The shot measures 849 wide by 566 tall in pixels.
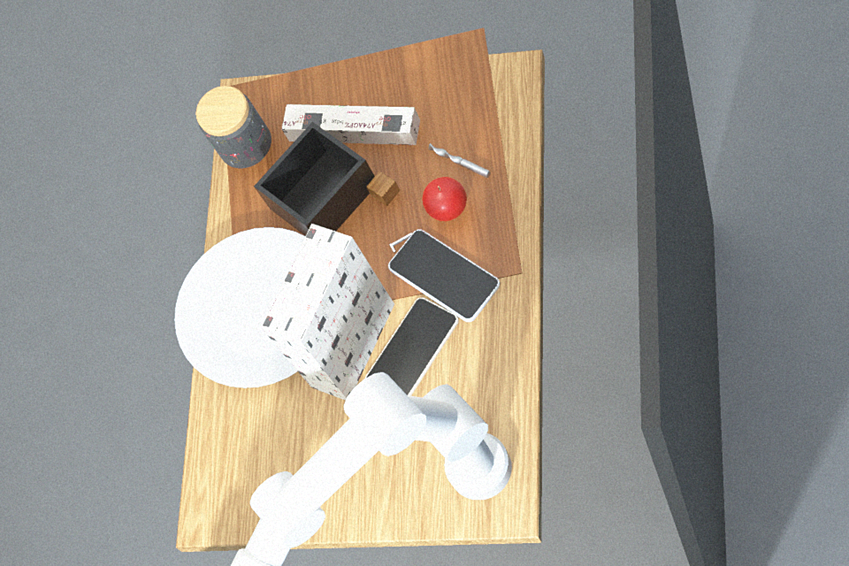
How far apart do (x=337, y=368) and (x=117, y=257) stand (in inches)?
45.50

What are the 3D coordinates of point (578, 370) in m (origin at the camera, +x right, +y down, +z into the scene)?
(0.275, 0.157, 2.954)

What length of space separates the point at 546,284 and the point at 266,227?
2.507 feet

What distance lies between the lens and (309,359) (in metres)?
2.17

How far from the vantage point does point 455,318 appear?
231.7cm

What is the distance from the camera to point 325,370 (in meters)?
2.20

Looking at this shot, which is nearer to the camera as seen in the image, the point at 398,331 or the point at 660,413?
the point at 660,413

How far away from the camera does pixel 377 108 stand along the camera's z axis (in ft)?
8.02

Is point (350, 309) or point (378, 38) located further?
point (378, 38)

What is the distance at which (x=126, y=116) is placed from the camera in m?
3.40

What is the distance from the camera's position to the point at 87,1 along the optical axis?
3.55 meters

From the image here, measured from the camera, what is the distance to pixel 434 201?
7.685ft

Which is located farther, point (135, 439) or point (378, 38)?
point (378, 38)

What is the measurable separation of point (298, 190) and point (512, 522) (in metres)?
0.61

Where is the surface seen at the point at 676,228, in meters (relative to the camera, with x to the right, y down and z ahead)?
(0.318, -0.069, 2.098)

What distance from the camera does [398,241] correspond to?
7.834ft

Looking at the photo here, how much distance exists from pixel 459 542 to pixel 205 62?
5.008 ft
